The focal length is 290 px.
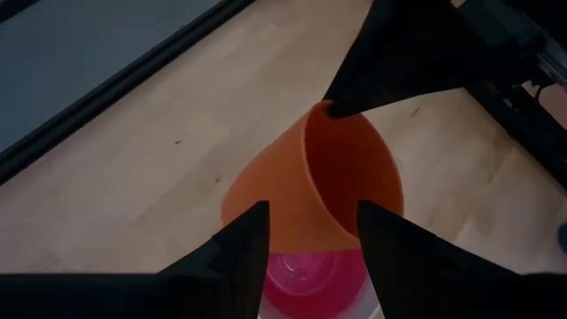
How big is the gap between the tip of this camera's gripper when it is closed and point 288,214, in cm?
2.4

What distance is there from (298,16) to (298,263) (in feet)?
1.195

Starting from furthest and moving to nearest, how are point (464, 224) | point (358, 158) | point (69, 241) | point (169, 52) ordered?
point (464, 224)
point (169, 52)
point (69, 241)
point (358, 158)

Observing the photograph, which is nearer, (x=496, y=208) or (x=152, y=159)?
(x=152, y=159)

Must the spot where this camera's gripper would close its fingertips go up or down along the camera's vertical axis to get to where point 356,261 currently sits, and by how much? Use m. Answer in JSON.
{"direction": "down", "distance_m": 0.094}

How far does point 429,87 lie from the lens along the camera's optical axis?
130 millimetres

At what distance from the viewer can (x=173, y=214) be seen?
34.2cm

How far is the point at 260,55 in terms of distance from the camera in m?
0.416

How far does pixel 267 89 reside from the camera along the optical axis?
407mm

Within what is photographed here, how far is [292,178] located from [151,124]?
29.4 cm

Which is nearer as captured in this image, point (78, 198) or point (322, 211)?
point (322, 211)

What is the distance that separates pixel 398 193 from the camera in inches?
6.27

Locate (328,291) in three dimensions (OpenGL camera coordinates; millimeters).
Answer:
(47, -143, -315)

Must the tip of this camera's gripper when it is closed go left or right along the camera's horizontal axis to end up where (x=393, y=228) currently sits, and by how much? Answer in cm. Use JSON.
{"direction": "right", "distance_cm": 2.0}

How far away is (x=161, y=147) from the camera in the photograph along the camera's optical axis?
1.168ft

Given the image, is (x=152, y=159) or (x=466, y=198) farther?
(x=466, y=198)

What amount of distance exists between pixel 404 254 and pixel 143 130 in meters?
0.357

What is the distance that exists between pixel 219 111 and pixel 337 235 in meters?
0.304

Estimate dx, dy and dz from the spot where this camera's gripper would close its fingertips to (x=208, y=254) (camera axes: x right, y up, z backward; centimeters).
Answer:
(-2.7, -0.2, 4.6)

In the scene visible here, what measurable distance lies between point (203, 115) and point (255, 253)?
1.079ft

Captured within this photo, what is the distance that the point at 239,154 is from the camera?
0.378 meters

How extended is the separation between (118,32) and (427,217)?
51.7 centimetres

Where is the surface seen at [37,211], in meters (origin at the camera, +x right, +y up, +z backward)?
(-0.270, -0.054, -0.309)

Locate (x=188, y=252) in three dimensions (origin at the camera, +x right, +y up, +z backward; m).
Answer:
(-0.115, -0.106, -0.337)

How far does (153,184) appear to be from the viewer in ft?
1.129

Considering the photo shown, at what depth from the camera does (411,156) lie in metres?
0.441

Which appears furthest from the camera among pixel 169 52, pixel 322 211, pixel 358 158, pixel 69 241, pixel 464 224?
pixel 464 224
